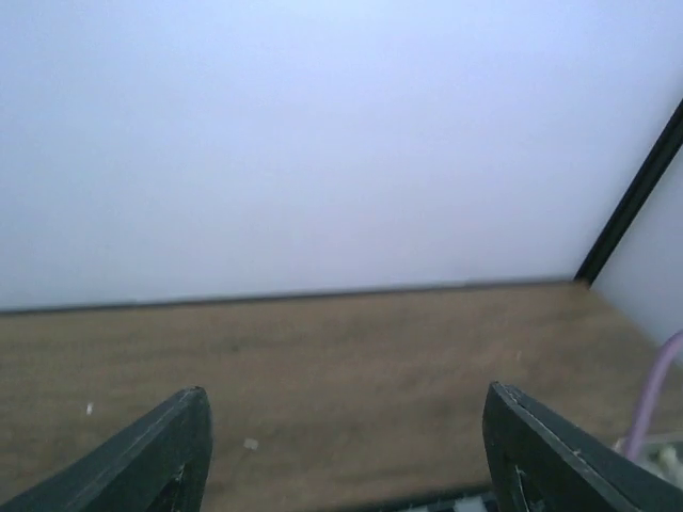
Q: Calculate the distance from the point at (187,179) to the wooden table at (352,353). Measure in centimetres. Roughly is fine. Spell it out.
A: Thirty-three centimetres.
Q: Tell me how far it is between the point at (448,253) and the point at (385,66). Measure in centimetres. Roughly is fine. Spell it out.
A: Thirty-six centimetres.
Q: Can you tell how far the point at (530,344) is from the camera (centimetres)? Roughly is fine. Spell it out.
A: Sixty-nine centimetres.
